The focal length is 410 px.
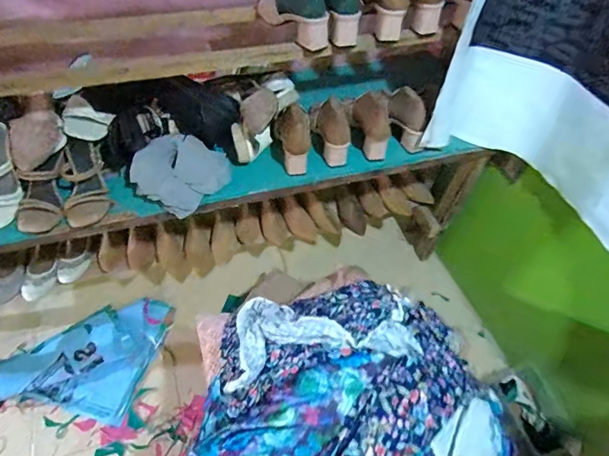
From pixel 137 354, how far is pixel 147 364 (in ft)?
0.14

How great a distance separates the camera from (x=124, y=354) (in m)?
1.24

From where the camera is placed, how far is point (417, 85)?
3.699ft

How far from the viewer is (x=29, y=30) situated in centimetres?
88.8

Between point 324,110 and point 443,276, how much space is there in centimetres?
82.5

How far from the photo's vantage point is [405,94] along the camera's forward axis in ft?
3.34

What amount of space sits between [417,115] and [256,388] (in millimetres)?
720

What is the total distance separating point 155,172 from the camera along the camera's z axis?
858 millimetres

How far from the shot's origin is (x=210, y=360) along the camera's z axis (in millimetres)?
838

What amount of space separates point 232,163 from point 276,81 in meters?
0.22

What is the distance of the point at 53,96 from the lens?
33.89 inches

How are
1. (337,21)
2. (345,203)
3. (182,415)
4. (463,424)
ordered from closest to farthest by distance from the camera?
(463,424)
(337,21)
(182,415)
(345,203)

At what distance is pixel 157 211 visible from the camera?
0.88 meters

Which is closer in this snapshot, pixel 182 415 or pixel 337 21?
pixel 337 21

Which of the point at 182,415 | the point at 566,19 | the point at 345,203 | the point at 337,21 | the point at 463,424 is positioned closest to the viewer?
the point at 463,424

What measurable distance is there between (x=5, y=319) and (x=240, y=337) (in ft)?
3.10

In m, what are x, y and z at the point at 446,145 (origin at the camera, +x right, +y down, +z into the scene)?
(0.340, -0.197, 0.999)

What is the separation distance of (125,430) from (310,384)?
0.77m

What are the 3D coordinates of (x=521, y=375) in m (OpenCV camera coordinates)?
(0.674, 0.458, 1.294)

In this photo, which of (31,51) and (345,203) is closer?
(31,51)

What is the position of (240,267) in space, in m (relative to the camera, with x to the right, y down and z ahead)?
(-0.236, 0.145, 1.506)

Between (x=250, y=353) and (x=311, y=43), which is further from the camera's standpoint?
(x=311, y=43)

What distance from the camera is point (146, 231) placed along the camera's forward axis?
121.0 cm
